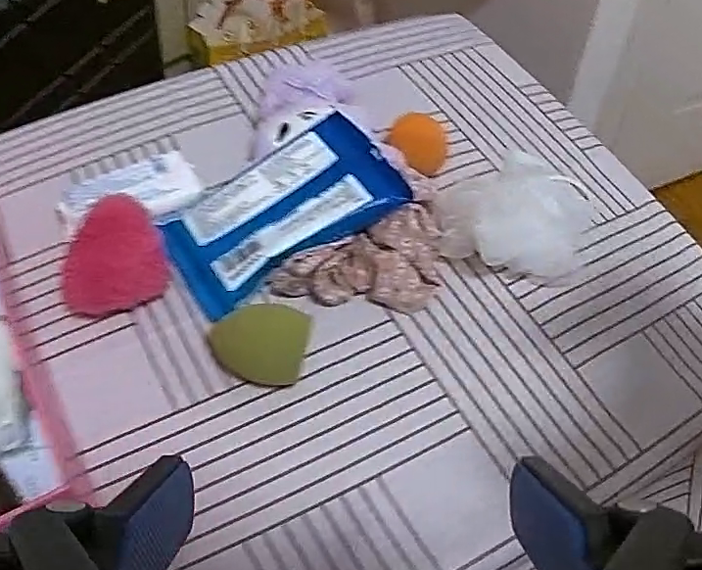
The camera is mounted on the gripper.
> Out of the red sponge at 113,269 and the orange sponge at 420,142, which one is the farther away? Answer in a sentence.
Looking at the red sponge at 113,269 and the orange sponge at 420,142, the one further back is the orange sponge.
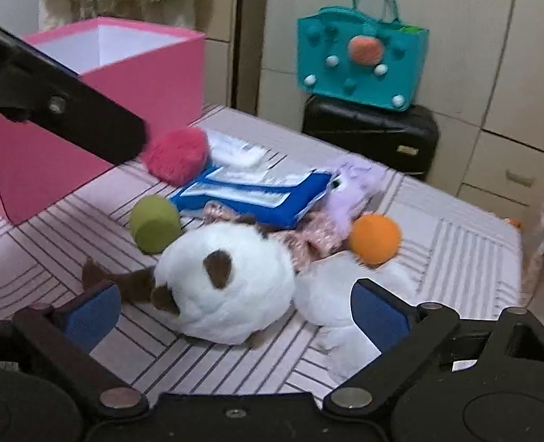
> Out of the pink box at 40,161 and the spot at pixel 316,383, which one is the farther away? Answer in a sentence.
Looking at the pink box at 40,161 and the spot at pixel 316,383, the one further back is the pink box at 40,161.
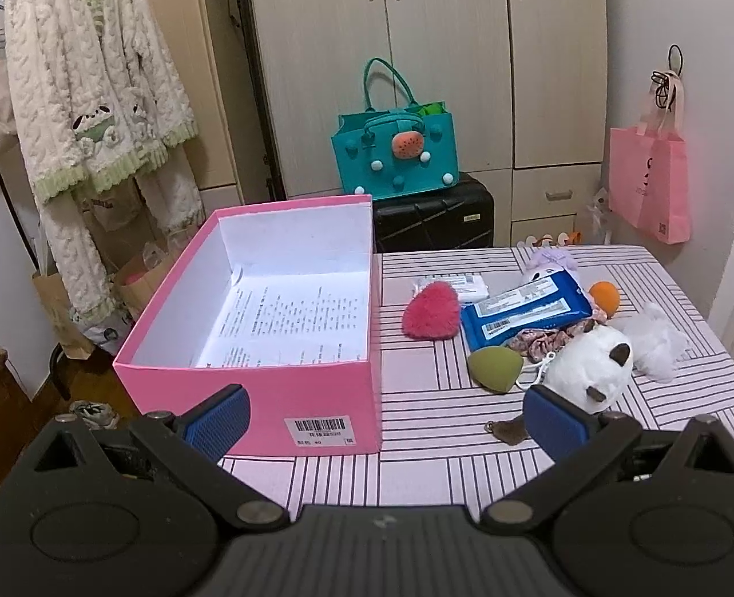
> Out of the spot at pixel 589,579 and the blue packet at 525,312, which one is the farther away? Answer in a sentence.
Looking at the spot at pixel 589,579 and the blue packet at 525,312, the one further back is the blue packet at 525,312.
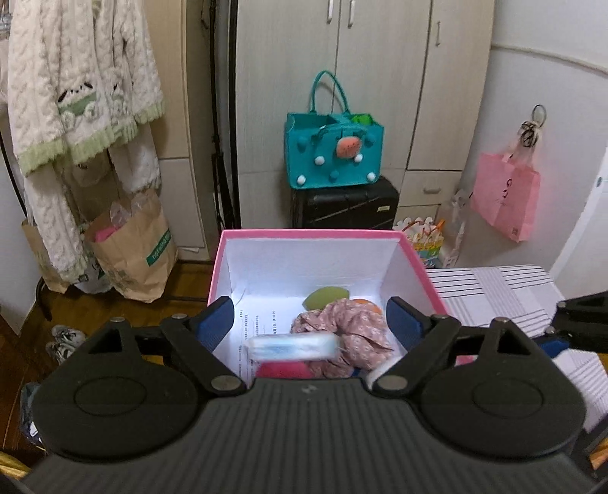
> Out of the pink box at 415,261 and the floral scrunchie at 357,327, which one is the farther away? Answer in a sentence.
Looking at the pink box at 415,261 and the floral scrunchie at 357,327, the one further back is the pink box.
